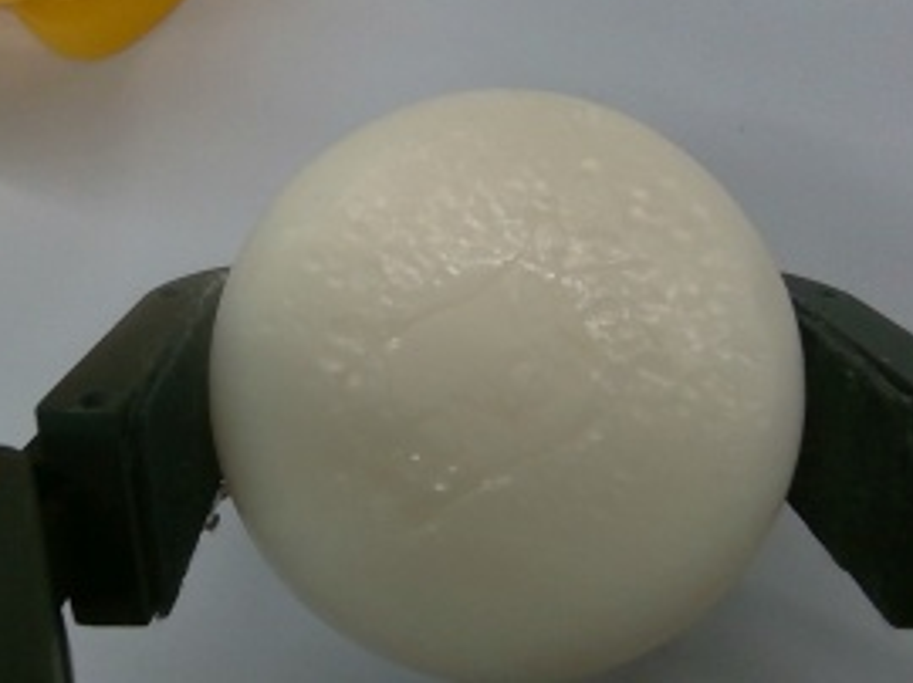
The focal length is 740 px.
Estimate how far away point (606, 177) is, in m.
0.08
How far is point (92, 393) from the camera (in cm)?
6.7
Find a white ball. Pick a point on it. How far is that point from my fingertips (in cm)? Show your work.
Where the fingertips would meet: pixel (489, 319), depth ≈ 11.2 cm
White ball: pixel (508, 346), depth ≈ 7.3 cm
Forward = object depth − fingertip depth = 7.3 − 11.2 = -3.9 cm
Right of the fingertips ≈ -0.1 cm
Down from the fingertips ≈ 0.0 cm
Distance = √(forward² + right² + down²) = √((-3.9)² + (-0.1)² + 0.0²) = 3.9 cm
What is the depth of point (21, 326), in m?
0.15
